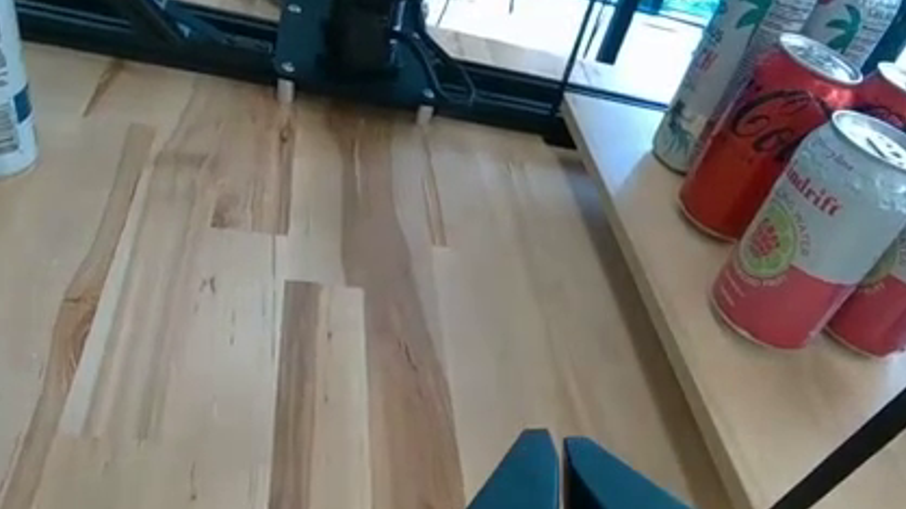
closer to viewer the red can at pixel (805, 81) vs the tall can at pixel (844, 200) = The tall can.
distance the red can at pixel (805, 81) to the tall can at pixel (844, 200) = 10cm.
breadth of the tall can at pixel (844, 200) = 6cm.
